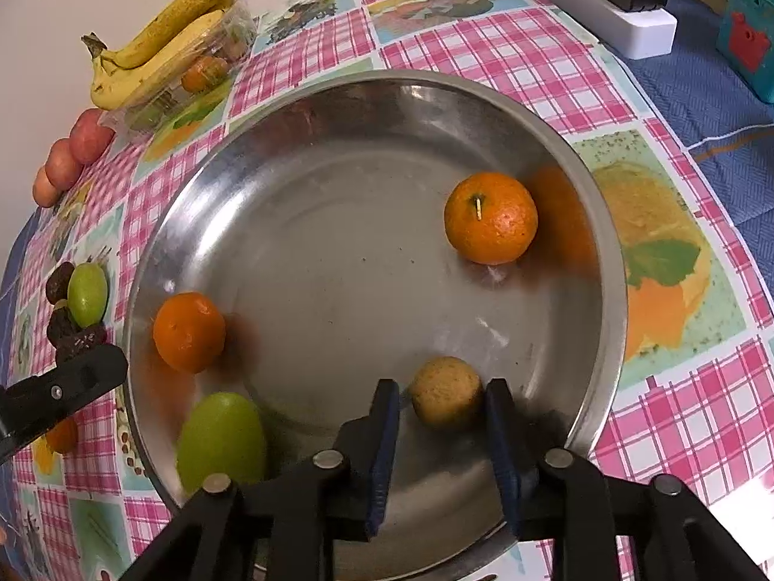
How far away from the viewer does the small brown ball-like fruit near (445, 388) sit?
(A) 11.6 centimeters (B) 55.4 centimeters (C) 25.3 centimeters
A
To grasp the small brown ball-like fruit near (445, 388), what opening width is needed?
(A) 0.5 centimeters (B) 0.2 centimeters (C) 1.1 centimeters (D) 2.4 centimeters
D
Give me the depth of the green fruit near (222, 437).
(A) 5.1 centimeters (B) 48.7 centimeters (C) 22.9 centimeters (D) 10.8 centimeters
D
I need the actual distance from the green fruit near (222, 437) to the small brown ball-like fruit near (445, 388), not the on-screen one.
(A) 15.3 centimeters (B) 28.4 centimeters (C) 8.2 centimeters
C
